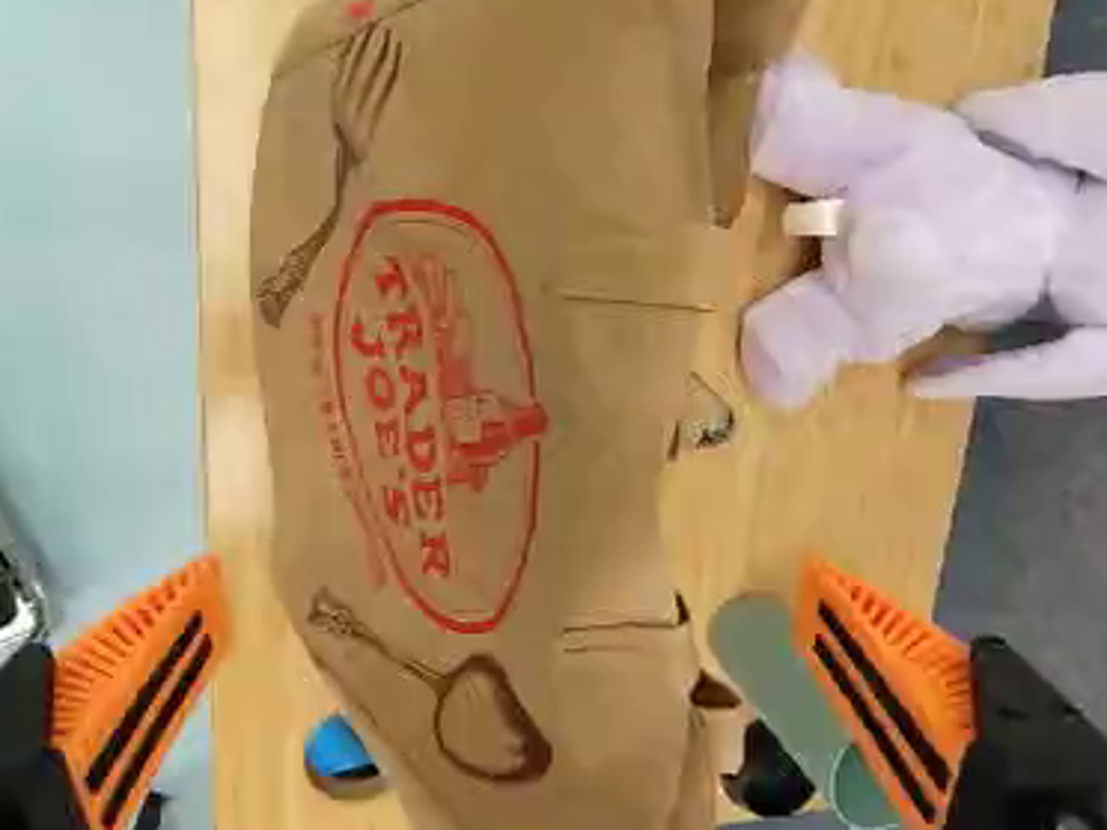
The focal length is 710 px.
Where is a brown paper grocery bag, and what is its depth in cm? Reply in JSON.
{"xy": [504, 156], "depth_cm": 22.1}
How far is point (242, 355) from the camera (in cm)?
44.7
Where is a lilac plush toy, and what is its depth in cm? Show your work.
Pixel: (1078, 200)
Edges: (995, 394), (1012, 88)
Apparent size = √((1012 - 995)² + (394 - 88)²) = 306 px
Real size ≈ 19.8 cm
Distance from the camera = focal length × real size / apparent size = 710 × 19.8 / 306 = 45.9 cm
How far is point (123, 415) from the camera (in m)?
1.088
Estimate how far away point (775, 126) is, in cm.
46.3
